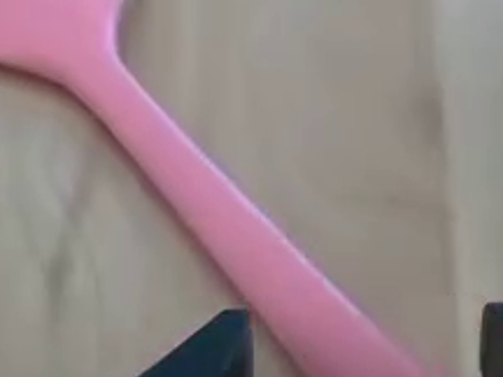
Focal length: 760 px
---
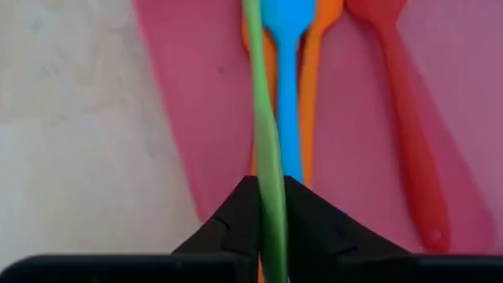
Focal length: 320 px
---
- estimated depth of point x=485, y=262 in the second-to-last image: 14.2 centimeters
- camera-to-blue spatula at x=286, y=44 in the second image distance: 18.9 centimeters
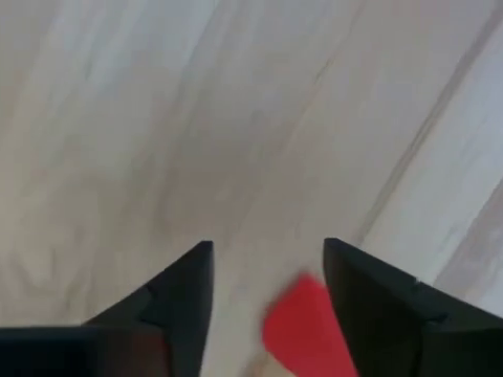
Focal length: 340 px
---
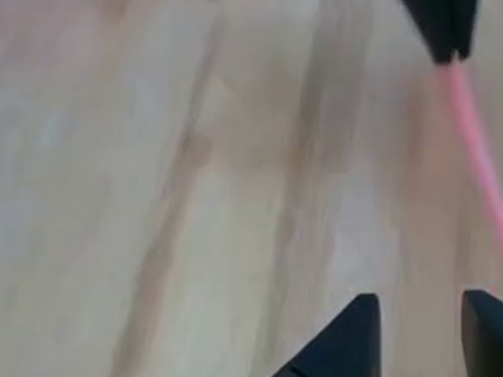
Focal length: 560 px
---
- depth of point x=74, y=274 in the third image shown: 13.2 centimeters
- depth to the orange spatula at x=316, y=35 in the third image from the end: 20.4 centimeters
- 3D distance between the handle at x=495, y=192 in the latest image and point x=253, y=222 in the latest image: 9.8 centimeters
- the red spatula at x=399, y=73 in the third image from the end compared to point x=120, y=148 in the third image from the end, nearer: point x=120, y=148 in the third image from the end
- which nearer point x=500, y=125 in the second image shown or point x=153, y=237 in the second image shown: point x=153, y=237 in the second image shown
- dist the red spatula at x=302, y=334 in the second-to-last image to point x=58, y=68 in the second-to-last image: 14.9 centimeters
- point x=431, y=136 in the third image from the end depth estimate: 21.1 centimeters
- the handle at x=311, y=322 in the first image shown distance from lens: 12.8 centimeters
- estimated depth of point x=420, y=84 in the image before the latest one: 14.6 centimeters
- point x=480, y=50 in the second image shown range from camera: 23.7 centimeters
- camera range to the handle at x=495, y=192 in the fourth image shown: 21.3 centimeters
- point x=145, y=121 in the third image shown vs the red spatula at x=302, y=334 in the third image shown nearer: point x=145, y=121 in the third image shown
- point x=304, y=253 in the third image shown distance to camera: 14.9 centimeters
